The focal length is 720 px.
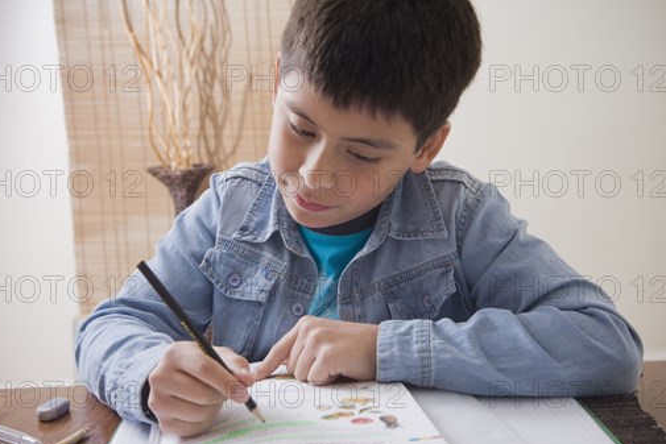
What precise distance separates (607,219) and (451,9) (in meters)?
1.85

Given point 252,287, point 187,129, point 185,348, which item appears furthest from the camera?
point 187,129

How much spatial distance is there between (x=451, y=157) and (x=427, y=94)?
1.67 metres

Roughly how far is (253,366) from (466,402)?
0.25m

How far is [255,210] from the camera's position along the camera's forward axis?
1017 millimetres

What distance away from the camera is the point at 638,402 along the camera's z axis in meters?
0.75

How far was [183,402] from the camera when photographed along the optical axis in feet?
2.18

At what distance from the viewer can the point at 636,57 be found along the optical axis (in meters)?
2.44

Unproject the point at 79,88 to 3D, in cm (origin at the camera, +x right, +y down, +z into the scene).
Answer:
(-86, -45, 246)

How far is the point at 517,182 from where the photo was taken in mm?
2524

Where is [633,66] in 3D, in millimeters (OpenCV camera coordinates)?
(1038, -537, 2445)

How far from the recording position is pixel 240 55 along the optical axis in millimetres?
2429

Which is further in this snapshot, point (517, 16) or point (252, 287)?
point (517, 16)

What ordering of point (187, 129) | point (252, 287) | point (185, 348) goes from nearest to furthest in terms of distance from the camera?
point (185, 348) < point (252, 287) < point (187, 129)

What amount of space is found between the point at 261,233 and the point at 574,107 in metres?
1.80

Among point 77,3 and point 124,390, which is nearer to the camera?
point 124,390

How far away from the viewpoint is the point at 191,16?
92.9 inches

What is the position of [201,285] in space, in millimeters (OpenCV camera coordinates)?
(-181, 87, 994)

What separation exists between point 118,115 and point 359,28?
5.93ft

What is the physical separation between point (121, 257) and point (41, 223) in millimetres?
298

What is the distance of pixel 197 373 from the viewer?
672mm

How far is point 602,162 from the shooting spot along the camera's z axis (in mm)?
2487
